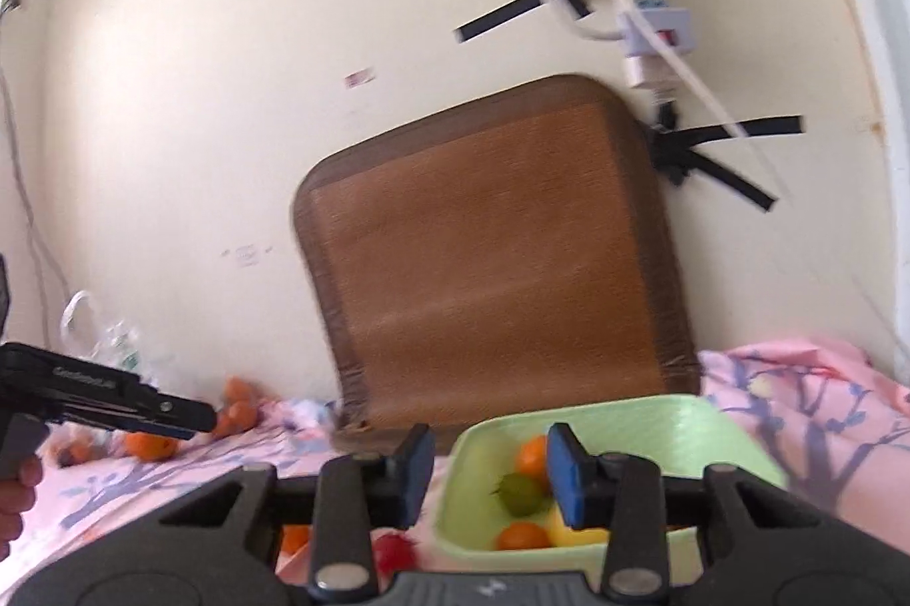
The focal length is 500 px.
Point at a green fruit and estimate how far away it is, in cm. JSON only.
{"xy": [519, 493], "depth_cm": 30.0}
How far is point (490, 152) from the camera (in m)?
0.47
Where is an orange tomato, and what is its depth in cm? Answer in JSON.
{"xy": [531, 462], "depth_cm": 32.1}
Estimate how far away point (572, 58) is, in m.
0.45
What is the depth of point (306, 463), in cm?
45.2
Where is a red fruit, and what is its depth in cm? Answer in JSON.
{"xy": [394, 553], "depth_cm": 25.7}
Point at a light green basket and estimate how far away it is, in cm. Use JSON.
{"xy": [679, 432], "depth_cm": 33.1}
